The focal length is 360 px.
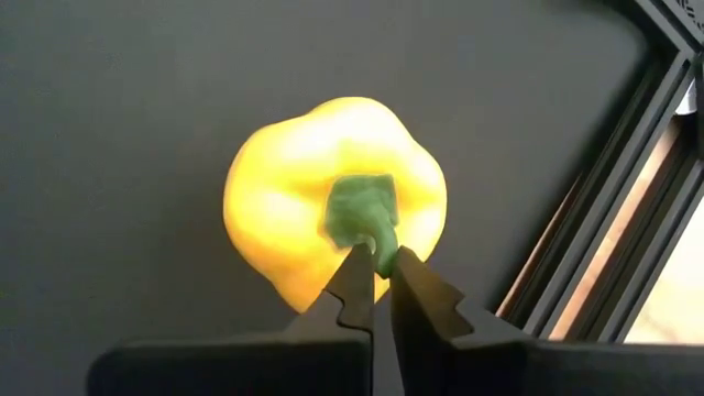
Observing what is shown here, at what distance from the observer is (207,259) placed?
17.3cm

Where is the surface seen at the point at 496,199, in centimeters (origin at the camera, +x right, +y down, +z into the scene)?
(8.4, -0.1, 21.0)

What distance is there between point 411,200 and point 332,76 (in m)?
0.091

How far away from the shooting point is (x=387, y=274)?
9.7cm

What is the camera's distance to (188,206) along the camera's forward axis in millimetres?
169

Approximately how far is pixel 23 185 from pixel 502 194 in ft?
0.777

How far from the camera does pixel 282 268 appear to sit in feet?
0.369

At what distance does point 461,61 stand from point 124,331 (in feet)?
0.721

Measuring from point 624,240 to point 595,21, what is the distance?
5.46 inches

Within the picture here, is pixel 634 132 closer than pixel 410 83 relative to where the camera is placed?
No

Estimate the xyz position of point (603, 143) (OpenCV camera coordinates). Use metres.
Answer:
(0.159, -0.036, 0.225)

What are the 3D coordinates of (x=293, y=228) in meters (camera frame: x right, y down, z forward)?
(-0.019, 0.009, 0.111)

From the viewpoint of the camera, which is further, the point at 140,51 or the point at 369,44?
the point at 369,44

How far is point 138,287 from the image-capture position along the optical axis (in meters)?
0.166

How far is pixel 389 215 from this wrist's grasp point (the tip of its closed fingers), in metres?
0.016

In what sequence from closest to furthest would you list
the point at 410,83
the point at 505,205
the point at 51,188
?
the point at 51,188 → the point at 410,83 → the point at 505,205

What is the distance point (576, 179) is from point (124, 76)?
0.835ft

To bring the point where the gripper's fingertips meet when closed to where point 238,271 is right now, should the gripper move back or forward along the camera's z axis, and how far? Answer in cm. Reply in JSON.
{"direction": "forward", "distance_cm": 6.8}

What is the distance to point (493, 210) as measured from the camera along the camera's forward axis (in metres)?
0.210

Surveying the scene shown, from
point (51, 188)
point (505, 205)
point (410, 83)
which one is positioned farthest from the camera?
point (505, 205)

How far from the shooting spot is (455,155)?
20.1cm

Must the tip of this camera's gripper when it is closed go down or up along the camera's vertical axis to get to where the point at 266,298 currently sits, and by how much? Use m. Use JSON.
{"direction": "down", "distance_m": 0.032}

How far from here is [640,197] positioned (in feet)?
0.745

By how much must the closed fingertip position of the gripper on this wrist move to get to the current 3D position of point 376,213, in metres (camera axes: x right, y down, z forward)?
(-0.004, -0.014, 0.001)

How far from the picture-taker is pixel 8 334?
0.507 ft

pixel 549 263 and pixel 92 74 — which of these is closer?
pixel 92 74

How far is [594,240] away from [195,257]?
0.740 feet
